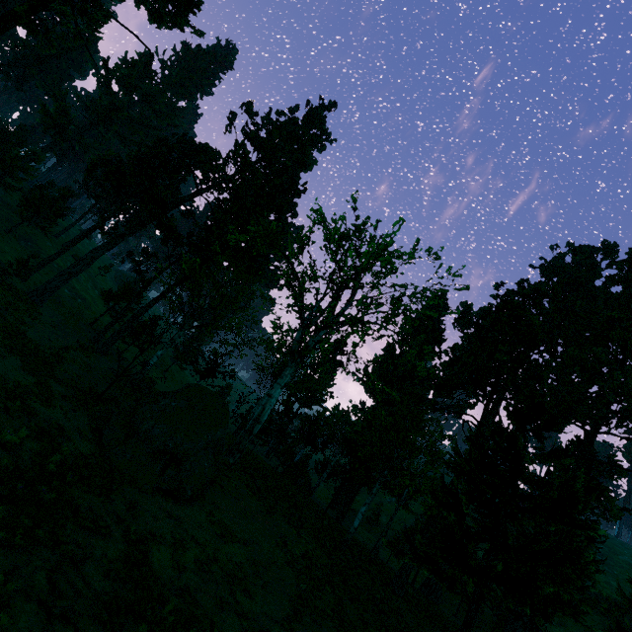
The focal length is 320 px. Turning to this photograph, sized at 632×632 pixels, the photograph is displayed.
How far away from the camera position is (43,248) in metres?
41.8

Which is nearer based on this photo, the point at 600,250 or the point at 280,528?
the point at 280,528

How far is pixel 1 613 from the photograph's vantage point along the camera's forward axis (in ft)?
17.1

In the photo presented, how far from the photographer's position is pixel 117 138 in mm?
65438

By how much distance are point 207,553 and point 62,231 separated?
193 ft

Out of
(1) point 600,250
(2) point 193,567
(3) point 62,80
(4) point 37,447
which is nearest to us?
(4) point 37,447

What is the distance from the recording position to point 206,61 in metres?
73.2

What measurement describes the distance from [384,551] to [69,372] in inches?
1513

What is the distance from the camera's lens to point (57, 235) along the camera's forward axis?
51.2 metres

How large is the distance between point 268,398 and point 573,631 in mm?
50160

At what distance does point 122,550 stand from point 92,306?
1693 inches

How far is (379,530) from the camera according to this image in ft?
159

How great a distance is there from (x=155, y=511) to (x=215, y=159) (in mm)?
38245

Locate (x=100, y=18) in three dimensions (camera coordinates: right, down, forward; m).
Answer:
(-12.87, -17.75, 18.84)

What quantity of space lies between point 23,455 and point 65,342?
73.1ft

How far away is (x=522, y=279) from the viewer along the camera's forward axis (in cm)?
2562

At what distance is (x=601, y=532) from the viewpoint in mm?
12469

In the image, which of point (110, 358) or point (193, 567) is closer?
point (193, 567)

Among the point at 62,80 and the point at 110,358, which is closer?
the point at 110,358

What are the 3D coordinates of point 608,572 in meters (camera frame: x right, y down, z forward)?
(50.90, 44.55, 54.94)

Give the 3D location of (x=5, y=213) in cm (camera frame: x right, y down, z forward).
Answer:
(-3950, -1300, 4019)

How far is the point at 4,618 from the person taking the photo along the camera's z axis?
5.21 meters

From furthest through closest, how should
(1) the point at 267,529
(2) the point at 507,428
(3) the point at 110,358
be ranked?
(3) the point at 110,358, (2) the point at 507,428, (1) the point at 267,529
